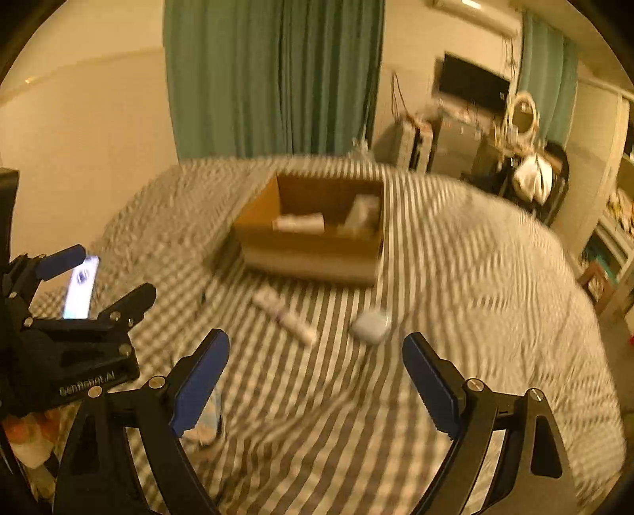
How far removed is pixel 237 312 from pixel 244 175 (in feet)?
1.392

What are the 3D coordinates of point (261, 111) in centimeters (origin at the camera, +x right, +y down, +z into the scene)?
(-44.6, -124.9, 165.5)

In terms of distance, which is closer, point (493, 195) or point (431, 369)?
point (431, 369)

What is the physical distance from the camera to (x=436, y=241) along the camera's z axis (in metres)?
0.433

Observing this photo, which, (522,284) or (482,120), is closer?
(522,284)

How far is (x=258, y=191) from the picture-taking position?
1.892ft

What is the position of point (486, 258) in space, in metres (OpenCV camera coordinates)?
(0.299, -0.012, 0.358)

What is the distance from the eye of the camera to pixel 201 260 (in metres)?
0.399

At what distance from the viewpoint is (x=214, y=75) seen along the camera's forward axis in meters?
0.953

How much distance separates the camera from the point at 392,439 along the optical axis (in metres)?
0.156

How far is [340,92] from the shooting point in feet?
6.193

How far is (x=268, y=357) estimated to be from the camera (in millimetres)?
298

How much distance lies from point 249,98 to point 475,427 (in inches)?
75.73

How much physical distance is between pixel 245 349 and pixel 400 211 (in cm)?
43.3

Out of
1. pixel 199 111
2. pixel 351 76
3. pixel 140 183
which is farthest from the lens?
pixel 351 76

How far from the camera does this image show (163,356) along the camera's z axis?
0.261m

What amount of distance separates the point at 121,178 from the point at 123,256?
1.284 feet

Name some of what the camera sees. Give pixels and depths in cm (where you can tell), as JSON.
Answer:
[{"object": "small white case", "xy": [371, 326], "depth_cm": 33.1}, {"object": "lit phone", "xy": [81, 287]}, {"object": "dark screen", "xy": [471, 83], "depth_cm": 143.6}, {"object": "white tube", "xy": [287, 317], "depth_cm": 33.1}, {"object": "open cardboard box", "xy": [313, 254], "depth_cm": 34.6}]
